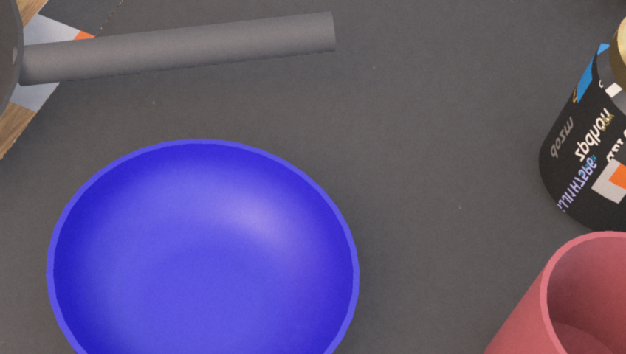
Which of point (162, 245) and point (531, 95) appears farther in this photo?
point (531, 95)

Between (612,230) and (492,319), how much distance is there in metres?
0.094

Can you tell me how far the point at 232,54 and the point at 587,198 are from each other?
214 mm

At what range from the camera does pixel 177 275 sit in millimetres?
466

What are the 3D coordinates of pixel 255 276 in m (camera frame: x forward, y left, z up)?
(0.472, 0.030, -0.052)

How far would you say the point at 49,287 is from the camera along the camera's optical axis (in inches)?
16.13

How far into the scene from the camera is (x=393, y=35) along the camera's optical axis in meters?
0.600

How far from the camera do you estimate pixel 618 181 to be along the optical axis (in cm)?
48.8

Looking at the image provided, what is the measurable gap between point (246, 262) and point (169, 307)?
4.8 cm

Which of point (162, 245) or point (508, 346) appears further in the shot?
point (162, 245)

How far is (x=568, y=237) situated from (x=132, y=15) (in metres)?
0.299

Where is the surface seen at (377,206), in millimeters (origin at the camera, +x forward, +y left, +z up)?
(516, -37, -17)

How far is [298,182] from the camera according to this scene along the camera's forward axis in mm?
472

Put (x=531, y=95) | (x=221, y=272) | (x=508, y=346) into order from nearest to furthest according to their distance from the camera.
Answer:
(x=508, y=346) < (x=221, y=272) < (x=531, y=95)

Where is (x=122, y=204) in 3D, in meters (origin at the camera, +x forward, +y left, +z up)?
(0.466, 0.098, -0.014)

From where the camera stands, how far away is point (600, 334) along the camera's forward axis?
47.9 cm

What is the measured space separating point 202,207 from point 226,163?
2.7cm

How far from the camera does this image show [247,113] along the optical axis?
1.776 ft

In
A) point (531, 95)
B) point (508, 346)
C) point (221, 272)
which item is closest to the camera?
point (508, 346)

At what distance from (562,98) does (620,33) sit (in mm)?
126

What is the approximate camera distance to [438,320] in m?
0.479

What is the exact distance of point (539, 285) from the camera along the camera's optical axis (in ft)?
1.296

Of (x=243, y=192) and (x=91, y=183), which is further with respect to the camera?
(x=243, y=192)
